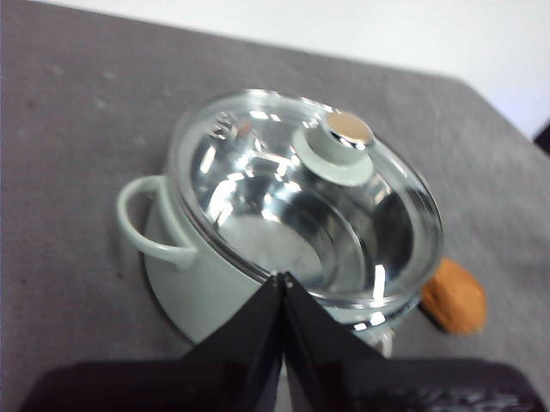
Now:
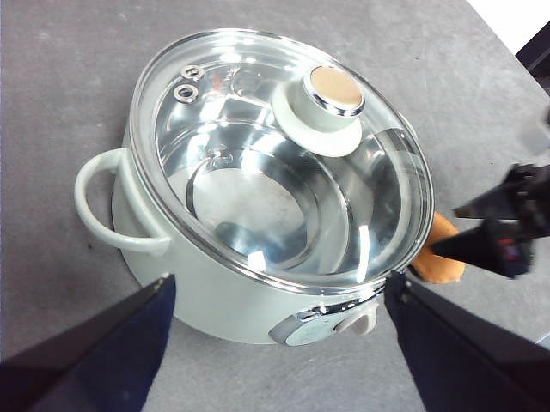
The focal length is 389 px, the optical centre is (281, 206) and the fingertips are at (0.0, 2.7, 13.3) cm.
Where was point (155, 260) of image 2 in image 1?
[180, 275]
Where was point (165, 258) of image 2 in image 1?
[189, 274]
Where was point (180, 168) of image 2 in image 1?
[208, 207]
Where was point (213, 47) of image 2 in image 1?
[244, 105]
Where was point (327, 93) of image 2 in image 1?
[341, 130]
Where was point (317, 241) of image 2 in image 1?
[334, 277]
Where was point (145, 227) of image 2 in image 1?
[175, 240]
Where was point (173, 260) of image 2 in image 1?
[197, 274]
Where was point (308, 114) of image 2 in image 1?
[325, 150]
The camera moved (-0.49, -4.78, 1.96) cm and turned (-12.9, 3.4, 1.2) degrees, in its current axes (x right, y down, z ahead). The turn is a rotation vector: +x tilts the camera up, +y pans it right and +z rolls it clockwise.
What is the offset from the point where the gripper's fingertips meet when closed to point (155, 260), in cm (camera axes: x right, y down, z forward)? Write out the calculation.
Same point in image 1: (180, 275)
Lens distortion: small
Without the rotation = (180, 275) rotated by (12.9, -3.4, -1.2) degrees = (157, 189)
Shift in y = 189 - 260 = -71 px
Pixels from centre = 189 - 206 = -17 px
Depth = (focal length * move down - pixels from centre * move ahead) / shift = (389 * (-4.78) - (-17) * 1.96) / (-71) = (-1859.42 - (-33.32)) / (-71) = -1826.1 / (-71) = 25.7 cm
Right of the camera = (x - centre x) * depth / focal length = (155 - 281) * 25.7 / 389 = -8.3 cm
Down from the camera = (y - centre y) * depth / focal length = (260 - 206) * 25.7 / 389 = 3.6 cm
Offset = (right, down, depth) - fingertips = (-8.3, 3.6, 25.7) - (0.0, 2.7, 13.3) = (-8.3, 0.9, 12.4) cm
Is that point where the fingertips would close? no
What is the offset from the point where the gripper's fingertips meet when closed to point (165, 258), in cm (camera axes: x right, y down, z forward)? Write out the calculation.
Same point in image 1: (189, 274)
Lens distortion: small
Without the rotation = (189, 274) rotated by (12.9, -3.4, -1.2) degrees = (166, 188)
Shift in y = 188 - 258 = -70 px
Pixels from centre = 188 - 206 = -18 px
Depth = (focal length * move down - pixels from centre * move ahead) / shift = (389 * (-4.78) - (-18) * 1.96) / (-70) = (-1859.42 - (-35.28)) / (-70) = -1824.14 / (-70) = 26.1 cm
Right of the camera = (x - centre x) * depth / focal length = (165 - 281) * 26.1 / 389 = -7.8 cm
Down from the camera = (y - centre y) * depth / focal length = (258 - 206) * 26.1 / 389 = 3.5 cm
Offset = (right, down, depth) - fingertips = (-7.8, 3.5, 26.1) - (0.0, 2.7, 13.3) = (-7.8, 0.8, 12.8) cm
Is that point where the fingertips would close? no
